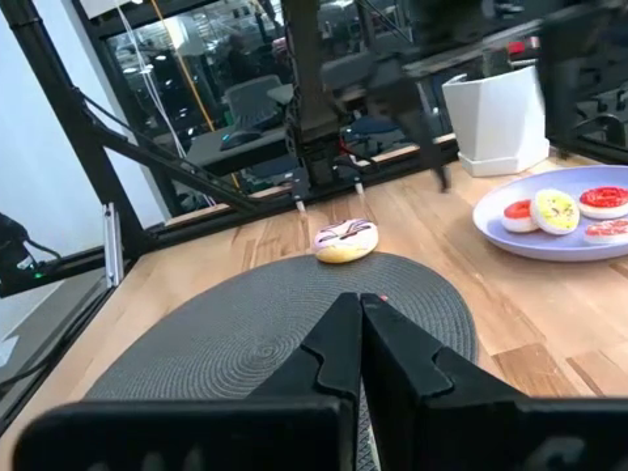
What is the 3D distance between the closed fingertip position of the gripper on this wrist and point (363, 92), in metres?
0.190

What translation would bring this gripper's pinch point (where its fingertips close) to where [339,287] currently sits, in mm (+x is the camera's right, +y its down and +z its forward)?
(15, 37, 355)

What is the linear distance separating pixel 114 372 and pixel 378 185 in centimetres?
49.9

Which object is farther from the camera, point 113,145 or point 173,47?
point 173,47

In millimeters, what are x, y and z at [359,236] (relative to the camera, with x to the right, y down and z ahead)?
(53, 1, 497)

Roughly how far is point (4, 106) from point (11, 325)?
4.555 ft

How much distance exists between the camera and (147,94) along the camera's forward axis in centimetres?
345.2

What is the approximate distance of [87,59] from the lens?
10.559 feet

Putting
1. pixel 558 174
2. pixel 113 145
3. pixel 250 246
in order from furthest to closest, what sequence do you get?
pixel 113 145
pixel 250 246
pixel 558 174

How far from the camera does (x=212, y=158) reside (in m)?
1.144

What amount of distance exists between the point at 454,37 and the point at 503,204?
0.952ft

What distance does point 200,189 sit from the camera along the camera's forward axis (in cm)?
77.8

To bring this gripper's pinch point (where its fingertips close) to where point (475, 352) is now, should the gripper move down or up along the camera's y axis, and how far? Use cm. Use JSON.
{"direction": "down", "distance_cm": 6.9}

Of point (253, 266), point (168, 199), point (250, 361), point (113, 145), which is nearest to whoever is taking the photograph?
point (250, 361)

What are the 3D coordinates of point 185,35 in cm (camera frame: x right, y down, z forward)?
(-100.1, -155.5, 333.2)

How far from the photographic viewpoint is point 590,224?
16.49 inches

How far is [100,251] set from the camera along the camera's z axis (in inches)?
31.71

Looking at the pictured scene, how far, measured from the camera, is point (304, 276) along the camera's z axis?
51.1cm

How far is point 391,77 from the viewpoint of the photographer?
0.260m

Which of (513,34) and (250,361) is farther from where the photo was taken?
(250,361)

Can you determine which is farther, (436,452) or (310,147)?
(310,147)

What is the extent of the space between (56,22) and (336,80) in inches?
142.36

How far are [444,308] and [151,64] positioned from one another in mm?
3603

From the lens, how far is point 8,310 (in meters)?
2.745

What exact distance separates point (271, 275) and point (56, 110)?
44.8cm

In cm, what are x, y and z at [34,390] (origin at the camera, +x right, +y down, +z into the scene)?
(-30.5, 16.9, 46.7)

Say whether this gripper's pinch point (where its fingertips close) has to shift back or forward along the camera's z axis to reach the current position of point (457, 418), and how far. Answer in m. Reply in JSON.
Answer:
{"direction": "back", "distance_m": 0.061}
